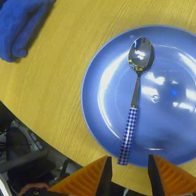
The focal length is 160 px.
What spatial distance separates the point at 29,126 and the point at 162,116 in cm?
27.1

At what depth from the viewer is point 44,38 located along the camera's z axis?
297 mm

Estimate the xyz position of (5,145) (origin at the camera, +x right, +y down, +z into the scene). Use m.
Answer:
(-1.107, 0.611, 1.505)

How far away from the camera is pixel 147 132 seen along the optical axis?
20.2 cm

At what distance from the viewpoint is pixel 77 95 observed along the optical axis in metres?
0.257

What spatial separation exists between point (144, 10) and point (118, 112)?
19.3 cm

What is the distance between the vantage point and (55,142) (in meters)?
0.282

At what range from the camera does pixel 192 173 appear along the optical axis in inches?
7.03

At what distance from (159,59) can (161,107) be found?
76 millimetres

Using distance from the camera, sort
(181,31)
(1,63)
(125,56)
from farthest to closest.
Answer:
1. (1,63)
2. (125,56)
3. (181,31)

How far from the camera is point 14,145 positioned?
1.429 metres

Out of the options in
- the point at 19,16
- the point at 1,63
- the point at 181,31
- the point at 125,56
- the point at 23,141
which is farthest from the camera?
the point at 23,141

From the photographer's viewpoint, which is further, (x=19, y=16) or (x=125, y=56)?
(x=19, y=16)

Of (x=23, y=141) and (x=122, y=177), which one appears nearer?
(x=122, y=177)

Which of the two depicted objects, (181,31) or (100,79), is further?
(100,79)

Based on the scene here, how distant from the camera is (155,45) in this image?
0.636 ft

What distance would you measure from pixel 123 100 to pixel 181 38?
12.9cm

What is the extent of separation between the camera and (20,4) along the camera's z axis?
243mm

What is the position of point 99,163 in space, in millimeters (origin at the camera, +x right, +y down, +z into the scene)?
(-2, 69, 131)

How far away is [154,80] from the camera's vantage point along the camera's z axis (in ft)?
0.653

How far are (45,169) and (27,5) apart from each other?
53.85 inches

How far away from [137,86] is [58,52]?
0.554 feet

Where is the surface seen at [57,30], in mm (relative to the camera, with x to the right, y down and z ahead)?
(-89, -153, 282)
